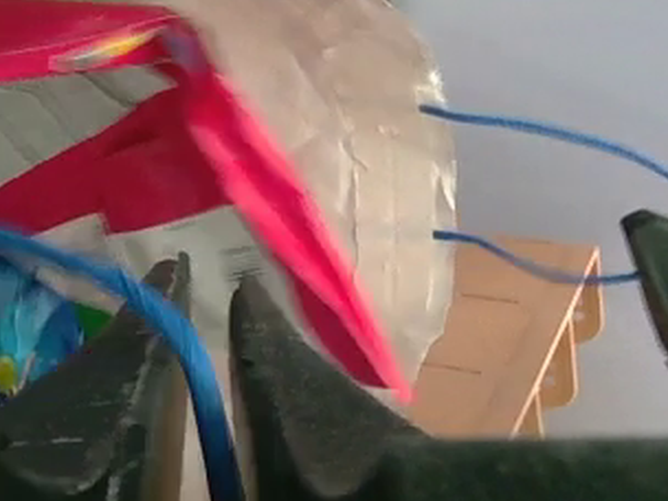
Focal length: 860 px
In camera coordinates, the spot at [640, 88] has a depth of 87.9 cm.
Of the spot at [609, 385] and the spot at [521, 280], the lower depth value goes to the spot at [521, 280].
Between the spot at [644, 192] and the spot at [666, 335], the more distant from the lens is the spot at [644, 192].
The spot at [521, 280] and the spot at [609, 385] sit about 28.6 cm from each other.
From the spot at [491, 346] to the spot at [640, 88] it is 42.8 cm.
Out of the spot at [491, 346] and the spot at [622, 137], closest to the camera is the spot at [491, 346].
